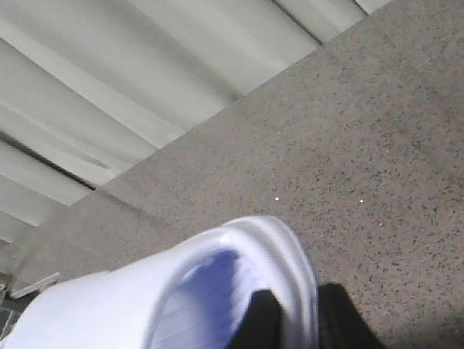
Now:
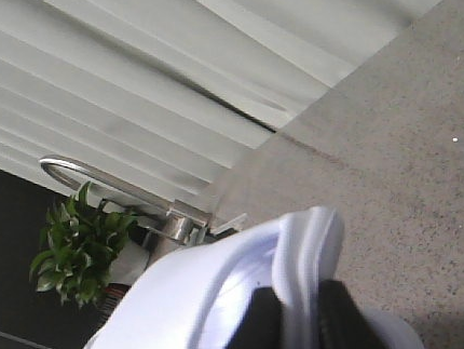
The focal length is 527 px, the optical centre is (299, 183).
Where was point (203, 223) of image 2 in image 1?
[1, 286]
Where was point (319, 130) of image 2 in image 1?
[146, 188]
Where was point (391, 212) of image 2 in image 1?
hidden
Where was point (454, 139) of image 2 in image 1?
[276, 199]
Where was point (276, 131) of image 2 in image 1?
[96, 188]
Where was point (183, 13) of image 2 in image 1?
[6, 64]
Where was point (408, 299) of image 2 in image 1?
hidden
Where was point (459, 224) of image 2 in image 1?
hidden
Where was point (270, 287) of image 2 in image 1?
moved
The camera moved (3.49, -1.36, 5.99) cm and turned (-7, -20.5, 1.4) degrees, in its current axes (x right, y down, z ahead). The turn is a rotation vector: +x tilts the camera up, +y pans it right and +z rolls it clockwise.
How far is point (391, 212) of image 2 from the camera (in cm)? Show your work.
Match in image 1: hidden, so can't triangulate
Depth ≈ 51.1 cm
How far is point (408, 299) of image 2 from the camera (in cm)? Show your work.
Match in image 1: hidden, so can't triangulate
Depth ≈ 43.0 cm
